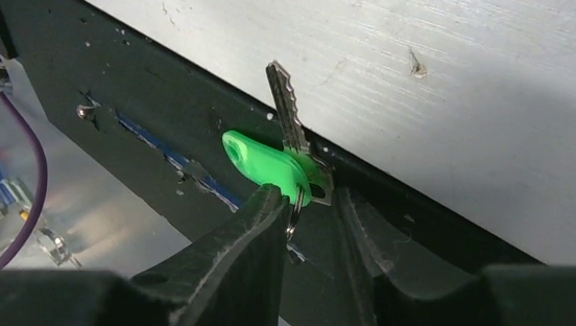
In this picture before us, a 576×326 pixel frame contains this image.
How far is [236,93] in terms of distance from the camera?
0.533ft

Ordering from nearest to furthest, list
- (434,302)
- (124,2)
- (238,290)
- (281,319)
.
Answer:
1. (434,302)
2. (238,290)
3. (124,2)
4. (281,319)

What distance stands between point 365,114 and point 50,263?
2.534 ft

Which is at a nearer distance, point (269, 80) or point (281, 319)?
point (269, 80)

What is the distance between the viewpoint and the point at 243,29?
0.138 metres

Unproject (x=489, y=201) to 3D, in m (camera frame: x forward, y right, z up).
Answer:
(0.109, 0.050, -0.009)

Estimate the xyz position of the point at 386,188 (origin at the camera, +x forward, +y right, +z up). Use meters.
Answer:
(0.134, 0.029, -0.007)

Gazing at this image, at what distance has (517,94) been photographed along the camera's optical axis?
0.290ft

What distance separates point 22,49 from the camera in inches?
12.16

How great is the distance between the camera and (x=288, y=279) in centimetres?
21.3

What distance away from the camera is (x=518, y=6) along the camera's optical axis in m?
0.079

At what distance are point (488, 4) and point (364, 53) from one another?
1.35 inches

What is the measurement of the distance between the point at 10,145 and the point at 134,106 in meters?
0.421

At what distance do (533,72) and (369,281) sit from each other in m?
0.051

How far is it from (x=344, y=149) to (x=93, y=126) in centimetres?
20.6

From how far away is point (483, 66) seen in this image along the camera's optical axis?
0.296 ft

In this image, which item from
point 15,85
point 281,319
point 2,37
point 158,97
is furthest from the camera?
point 15,85

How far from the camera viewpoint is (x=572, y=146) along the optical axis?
8.6 centimetres

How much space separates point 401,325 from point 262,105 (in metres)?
0.115

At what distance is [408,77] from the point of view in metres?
0.105

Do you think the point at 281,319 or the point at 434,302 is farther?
the point at 281,319

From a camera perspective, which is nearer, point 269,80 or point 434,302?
point 434,302

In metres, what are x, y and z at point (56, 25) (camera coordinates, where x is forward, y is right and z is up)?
(0.245, -0.124, 0.074)
